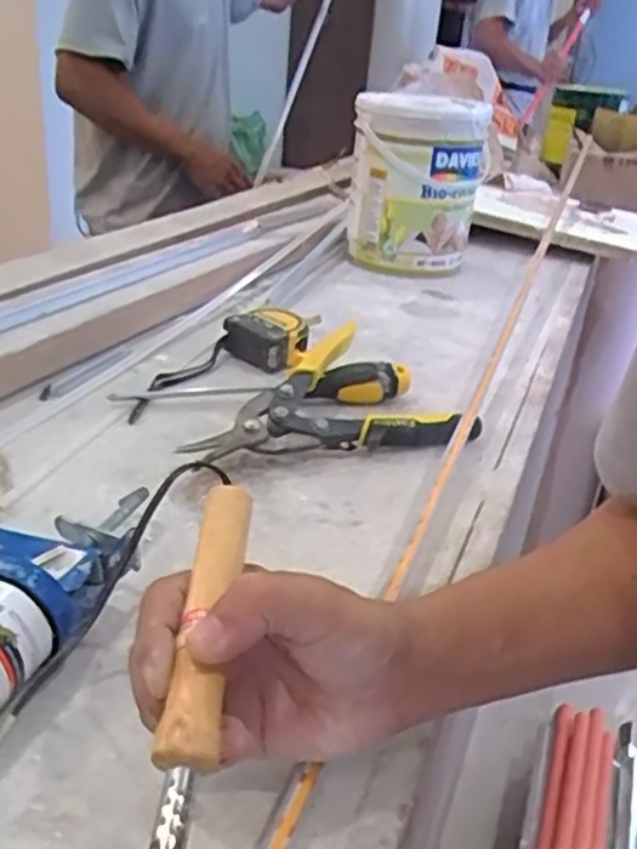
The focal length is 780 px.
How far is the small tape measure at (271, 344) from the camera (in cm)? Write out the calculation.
Edges: (223, 340), (308, 340)
Physical span: about 8.1 cm
Span in the image = 308 - 223 = 85 px
Depth = focal length * physical span / span in the image = 780 * 8.1 / 85 = 74.3 cm
